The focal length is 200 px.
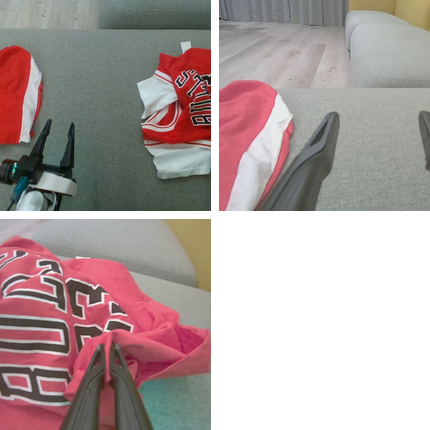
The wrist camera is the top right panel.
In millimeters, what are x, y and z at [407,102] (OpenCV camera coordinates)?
(144, -6, 333)

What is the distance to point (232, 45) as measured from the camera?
86.70 inches

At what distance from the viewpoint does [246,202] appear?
17.6cm

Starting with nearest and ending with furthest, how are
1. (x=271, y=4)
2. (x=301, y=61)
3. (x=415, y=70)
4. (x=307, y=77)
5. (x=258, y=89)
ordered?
1. (x=258, y=89)
2. (x=415, y=70)
3. (x=307, y=77)
4. (x=301, y=61)
5. (x=271, y=4)

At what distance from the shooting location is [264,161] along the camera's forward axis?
0.218 metres

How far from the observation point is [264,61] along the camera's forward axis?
175.2cm

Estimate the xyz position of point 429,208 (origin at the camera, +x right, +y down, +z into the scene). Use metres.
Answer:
(0.092, 0.094, 0.164)

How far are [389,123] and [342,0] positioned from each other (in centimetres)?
347.9

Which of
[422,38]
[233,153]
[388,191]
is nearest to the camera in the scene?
[388,191]

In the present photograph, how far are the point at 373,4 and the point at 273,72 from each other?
5.578 feet

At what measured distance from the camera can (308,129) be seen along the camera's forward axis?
0.280 m

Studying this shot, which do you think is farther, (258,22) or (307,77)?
(258,22)

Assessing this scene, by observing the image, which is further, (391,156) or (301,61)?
(301,61)

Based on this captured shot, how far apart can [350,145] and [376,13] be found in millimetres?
2159

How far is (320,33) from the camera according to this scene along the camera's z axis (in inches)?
110.13

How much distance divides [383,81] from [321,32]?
97.25 inches

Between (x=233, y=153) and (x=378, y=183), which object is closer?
(x=378, y=183)

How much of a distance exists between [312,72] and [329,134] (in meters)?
1.448

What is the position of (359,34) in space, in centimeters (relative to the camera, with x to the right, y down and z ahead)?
(19.8, -40.8, 114.4)

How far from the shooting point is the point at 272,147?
23.9cm

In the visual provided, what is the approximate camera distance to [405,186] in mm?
186

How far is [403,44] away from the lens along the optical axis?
0.778 m
